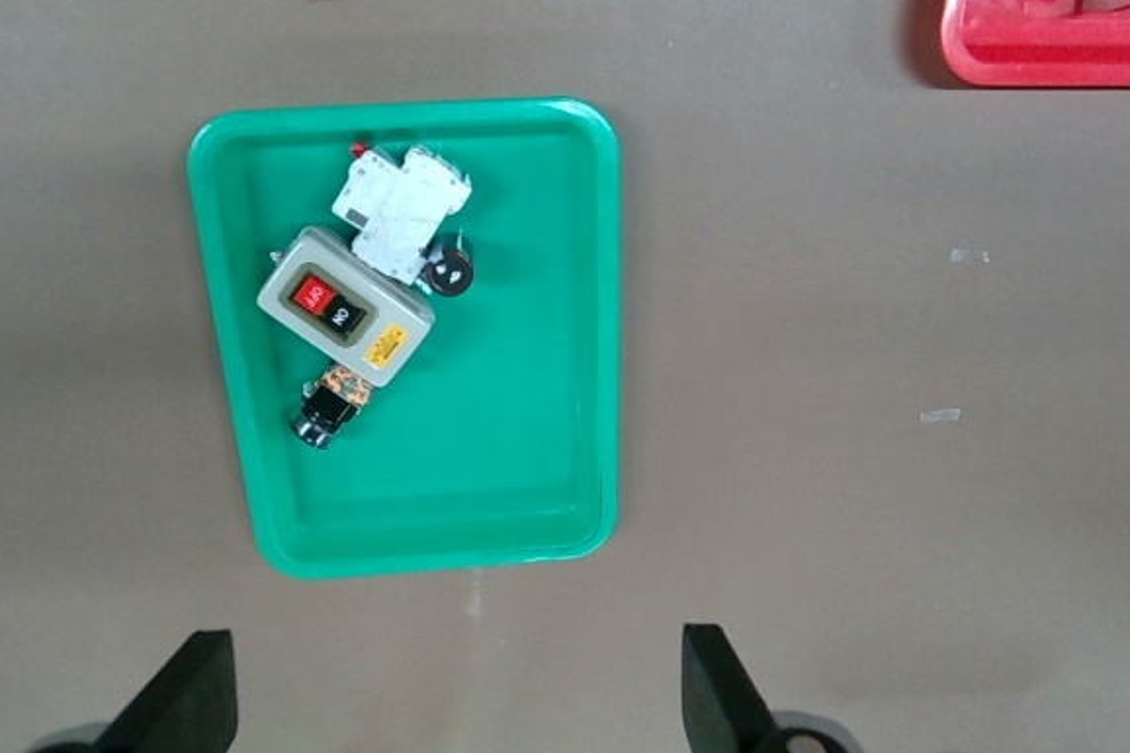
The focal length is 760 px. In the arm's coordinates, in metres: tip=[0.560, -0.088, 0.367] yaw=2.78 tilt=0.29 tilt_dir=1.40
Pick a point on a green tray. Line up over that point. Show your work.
Green tray: pixel (476, 462)
Going straight down, the gripper lands at: (461, 263)
Gap right in the image: about 0.004 m
Gap up in the image: about -0.166 m
Image right, in the arm's axes = (cos(yaw), sin(yaw)) = (cos(2.78), sin(2.78)) = (-0.935, 0.354)
Image up, in the arm's axes = (-sin(yaw), cos(yaw)) = (-0.354, -0.935)
Move = gap right * image right + gap up * image up = 0.004 * (-0.935, 0.354) + (-0.166) * (-0.354, -0.935) = (0.055, 0.157) m
New position = tip + move = (0.560, -0.088) + (0.055, 0.157) = (0.615, 0.069) m
Length of the move = sqrt(0.055^2 + 0.157^2) = 0.166 m
Lined up to begin with (within 0.02 m)? 0.166 >= 0.02, so no
